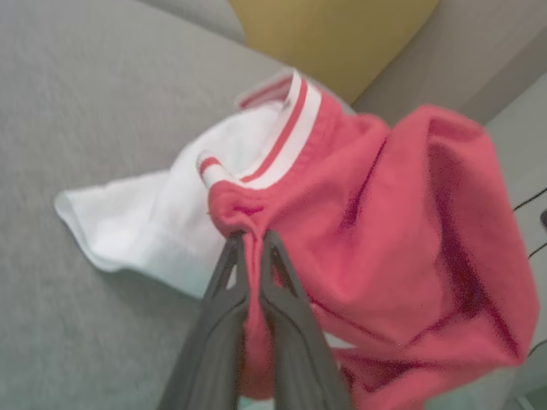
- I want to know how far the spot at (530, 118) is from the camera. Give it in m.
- 0.923 m
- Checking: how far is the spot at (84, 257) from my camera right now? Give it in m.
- 0.121 m
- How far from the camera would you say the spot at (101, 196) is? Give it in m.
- 0.136 m
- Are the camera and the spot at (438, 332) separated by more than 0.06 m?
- yes
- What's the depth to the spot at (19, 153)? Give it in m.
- 0.129 m
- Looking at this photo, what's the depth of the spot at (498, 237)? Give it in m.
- 0.136 m
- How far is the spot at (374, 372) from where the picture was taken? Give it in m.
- 0.143 m
